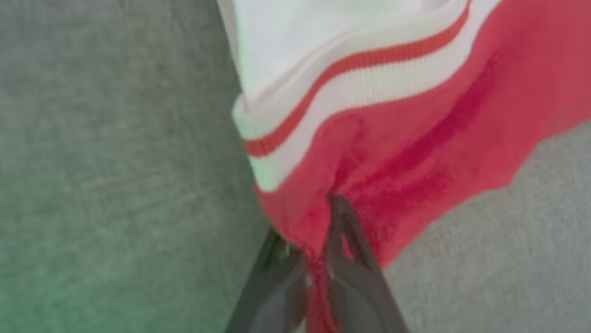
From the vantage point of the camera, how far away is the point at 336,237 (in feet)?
0.276

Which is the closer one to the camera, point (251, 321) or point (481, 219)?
point (251, 321)

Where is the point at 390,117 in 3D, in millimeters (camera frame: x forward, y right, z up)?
(99, 24, 12)

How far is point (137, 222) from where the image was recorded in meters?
0.083

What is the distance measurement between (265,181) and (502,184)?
8.1 centimetres

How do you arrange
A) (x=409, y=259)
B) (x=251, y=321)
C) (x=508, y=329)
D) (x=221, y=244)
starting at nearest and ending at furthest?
(x=251, y=321)
(x=221, y=244)
(x=409, y=259)
(x=508, y=329)

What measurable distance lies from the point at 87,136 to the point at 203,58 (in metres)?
0.028

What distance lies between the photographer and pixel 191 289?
0.088 meters

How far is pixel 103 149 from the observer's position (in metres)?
0.079

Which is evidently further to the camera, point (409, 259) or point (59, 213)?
point (409, 259)

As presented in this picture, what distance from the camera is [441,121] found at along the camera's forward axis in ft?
0.363

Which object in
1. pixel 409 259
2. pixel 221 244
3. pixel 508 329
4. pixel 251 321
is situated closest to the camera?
pixel 251 321

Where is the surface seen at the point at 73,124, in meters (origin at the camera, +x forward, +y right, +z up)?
(0.077, -0.041, 0.008)

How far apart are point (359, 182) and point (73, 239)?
6.3 centimetres

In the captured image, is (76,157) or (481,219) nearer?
(76,157)

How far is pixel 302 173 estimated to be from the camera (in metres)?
0.086

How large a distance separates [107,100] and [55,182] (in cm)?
1.8

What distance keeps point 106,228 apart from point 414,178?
74mm

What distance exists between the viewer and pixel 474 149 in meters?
0.111

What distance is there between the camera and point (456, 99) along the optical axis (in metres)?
0.112

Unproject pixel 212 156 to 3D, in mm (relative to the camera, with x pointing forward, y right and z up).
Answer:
(88, -18, 2)

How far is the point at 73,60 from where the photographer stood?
77 mm
